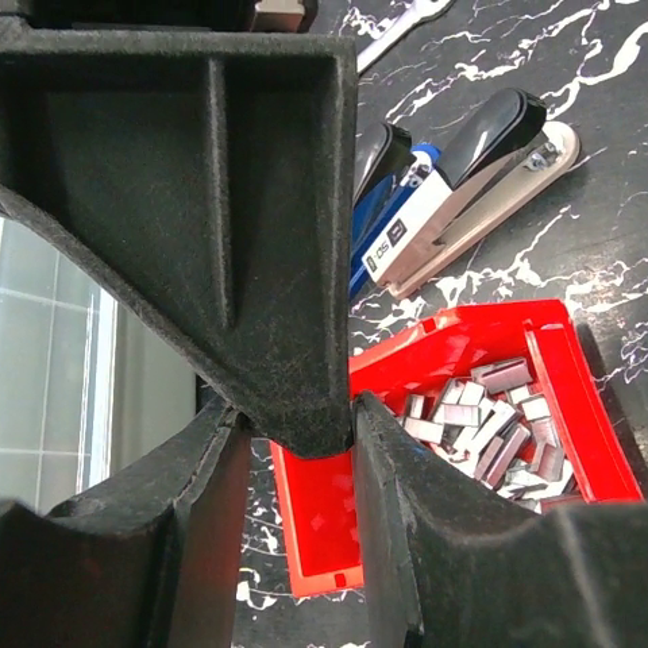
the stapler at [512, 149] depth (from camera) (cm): 33
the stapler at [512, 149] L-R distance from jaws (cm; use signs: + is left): -12
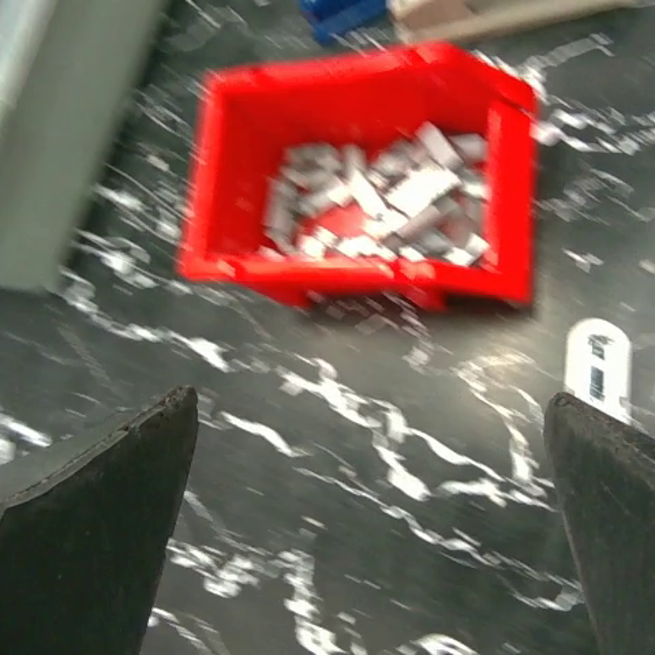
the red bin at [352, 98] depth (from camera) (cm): 33
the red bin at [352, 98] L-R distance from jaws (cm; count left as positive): +1
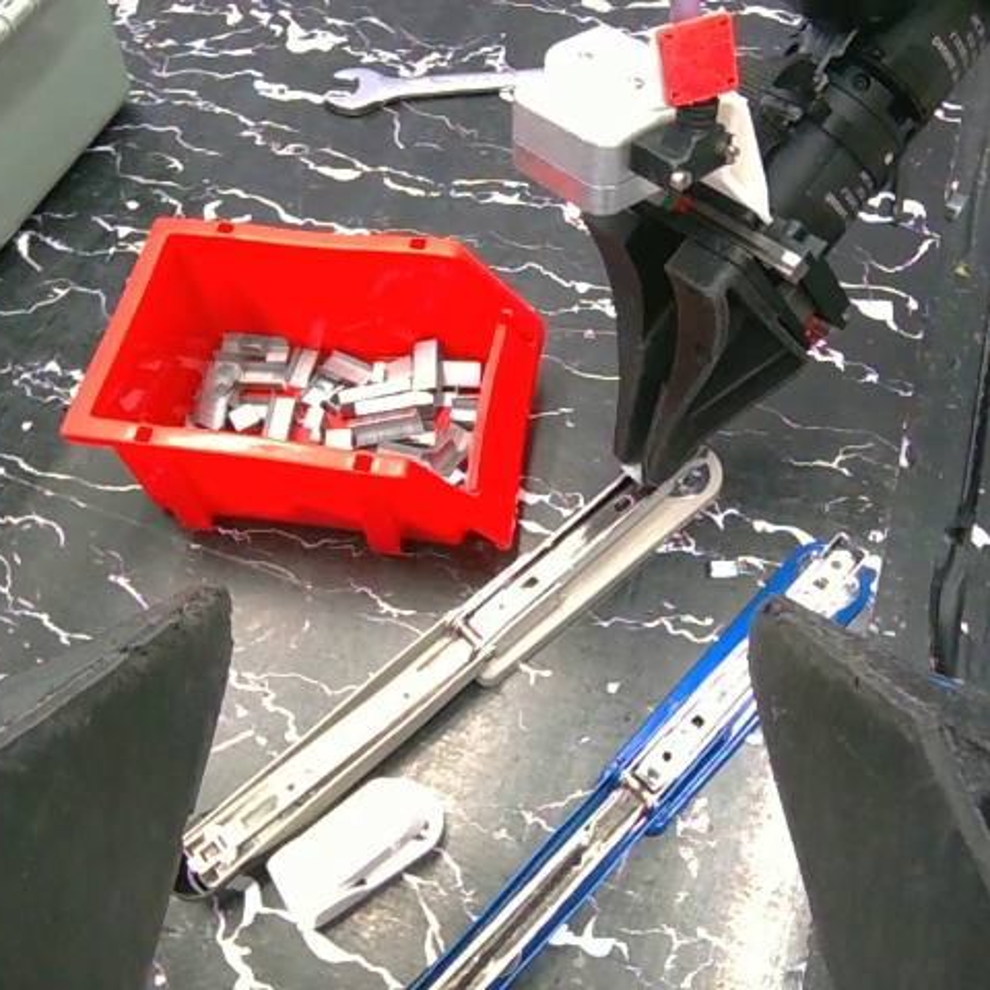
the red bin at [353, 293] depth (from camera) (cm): 42
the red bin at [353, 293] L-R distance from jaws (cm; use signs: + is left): +7
